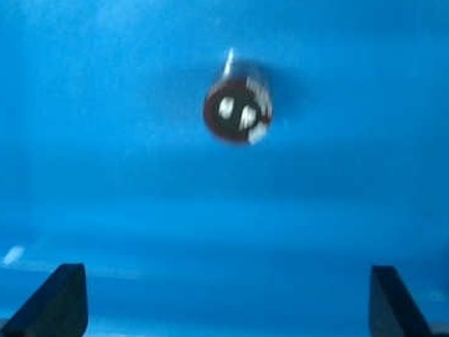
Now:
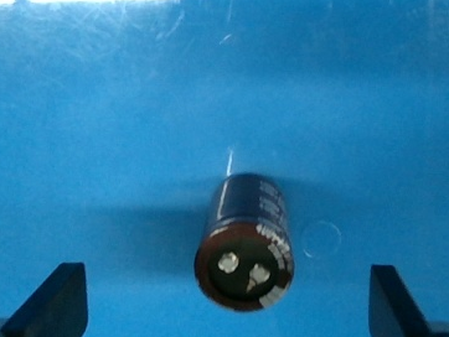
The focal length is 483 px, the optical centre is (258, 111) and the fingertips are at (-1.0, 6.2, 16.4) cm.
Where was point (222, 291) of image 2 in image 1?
[222, 129]
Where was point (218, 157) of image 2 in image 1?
[220, 50]
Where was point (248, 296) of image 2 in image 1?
[240, 131]
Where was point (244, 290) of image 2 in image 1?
[238, 128]
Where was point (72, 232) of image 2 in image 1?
[107, 103]
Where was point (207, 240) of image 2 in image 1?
[212, 93]
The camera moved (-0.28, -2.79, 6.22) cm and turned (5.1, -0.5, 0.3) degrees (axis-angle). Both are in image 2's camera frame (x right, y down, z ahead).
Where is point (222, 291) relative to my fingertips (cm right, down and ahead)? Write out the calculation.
Match in image 1: (222, 129)
Lens distortion: small
Without the rotation = (222, 129) rotated by (-5.1, 0.5, -0.3) degrees = (226, 172)
Parallax in y = 172 − 291 = -119 px
Pixels from centre = 172 − 111 = 61 px
Depth = (focal length × move down − pixels from centre × move ahead) / parallax = (483 × (-2.79) − 61 × 6.22) / (-119) = (-1347.57 − 379.42) / (-119) = -1726.99 / (-119) = 14.5 cm
Right of the camera = (x − centre x) × depth / focal length = (222 − 258) × 14.5 / 483 = -1.1 cm
Down from the camera = (y − centre y) × depth / focal length = (291 − 111) × 14.5 / 483 = 5.4 cm
Offset = (right, down, depth) − fingertips = (-1.1, 5.4, 14.5) − (-1.0, 6.2, 16.4) = (-0.1, -0.8, -1.9) cm
Would closing now pinch that exact spot? yes
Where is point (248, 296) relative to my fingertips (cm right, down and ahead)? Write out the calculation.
Match in image 1: (240, 131)
Lens distortion: small
Without the rotation = (240, 131) rotated by (-5.1, 0.5, -0.3) degrees = (244, 174)
Parallax in y = 174 − 296 = -122 px
Pixels from centre = 174 − 111 = 63 px
Depth = (focal length × move down − pixels from centre × move ahead) / parallax = (483 × (-2.79) − 63 × 6.22) / (-122) = (-1347.57 − 391.86) / (-122) = -1739.43 / (-122) = 14.3 cm
Right of the camera = (x − centre x) × depth / focal length = (248 − 258) × 14.3 / 483 = -0.3 cm
Down from the camera = (y − centre y) × depth / focal length = (296 − 111) × 14.3 / 483 = 5.5 cm
Offset = (right, down, depth) − fingertips = (-0.3, 5.5, 14.3) − (-1.0, 6.2, 16.4) = (0.7, -0.7, -2.1) cm
Would closing now pinch that exact spot? yes
